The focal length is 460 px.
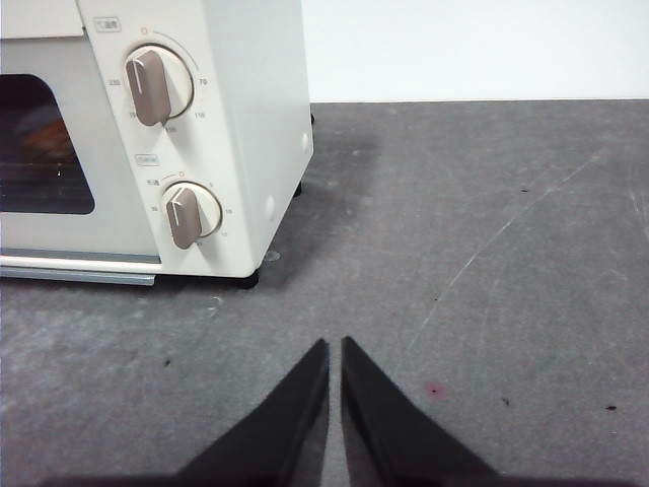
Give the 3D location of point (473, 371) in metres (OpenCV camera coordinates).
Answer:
(0.079, 0.073, 0.259)

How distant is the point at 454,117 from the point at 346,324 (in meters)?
0.419

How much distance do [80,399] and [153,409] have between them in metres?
0.045

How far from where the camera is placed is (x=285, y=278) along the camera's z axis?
1.117ft

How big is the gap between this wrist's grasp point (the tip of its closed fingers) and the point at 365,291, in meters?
0.201

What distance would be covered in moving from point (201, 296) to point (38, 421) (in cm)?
11.8

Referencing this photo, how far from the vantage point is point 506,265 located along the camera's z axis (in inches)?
13.36

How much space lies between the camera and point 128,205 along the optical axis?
0.929ft

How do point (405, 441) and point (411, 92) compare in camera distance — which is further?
point (411, 92)

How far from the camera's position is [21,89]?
251mm

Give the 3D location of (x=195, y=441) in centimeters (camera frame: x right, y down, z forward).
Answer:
(-6.9, 10.0, 23.1)

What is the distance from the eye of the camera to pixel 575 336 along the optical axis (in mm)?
277

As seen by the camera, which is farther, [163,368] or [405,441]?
[163,368]

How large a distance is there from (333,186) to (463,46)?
12.81 inches

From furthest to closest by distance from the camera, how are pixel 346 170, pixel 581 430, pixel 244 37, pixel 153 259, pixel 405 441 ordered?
pixel 346 170, pixel 153 259, pixel 244 37, pixel 581 430, pixel 405 441

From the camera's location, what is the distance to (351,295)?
0.320m

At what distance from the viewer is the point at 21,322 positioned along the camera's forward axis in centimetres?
31.3

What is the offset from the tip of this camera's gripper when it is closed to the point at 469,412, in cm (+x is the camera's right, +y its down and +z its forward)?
(6.9, 5.8, 11.4)

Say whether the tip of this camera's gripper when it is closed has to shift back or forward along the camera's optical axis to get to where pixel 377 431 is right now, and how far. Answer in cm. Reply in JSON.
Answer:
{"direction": "back", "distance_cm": 4.8}

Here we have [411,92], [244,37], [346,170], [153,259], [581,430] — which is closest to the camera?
[581,430]

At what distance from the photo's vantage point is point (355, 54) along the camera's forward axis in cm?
65.9

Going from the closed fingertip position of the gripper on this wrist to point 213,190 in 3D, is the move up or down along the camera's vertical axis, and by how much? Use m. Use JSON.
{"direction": "up", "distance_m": 0.060}

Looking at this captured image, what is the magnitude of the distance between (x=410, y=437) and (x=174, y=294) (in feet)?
0.940

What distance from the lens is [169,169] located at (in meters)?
0.260

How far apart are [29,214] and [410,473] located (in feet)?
1.052

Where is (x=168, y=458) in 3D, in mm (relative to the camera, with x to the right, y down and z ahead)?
(-80, 106, 225)

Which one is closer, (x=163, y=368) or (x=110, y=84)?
(x=110, y=84)
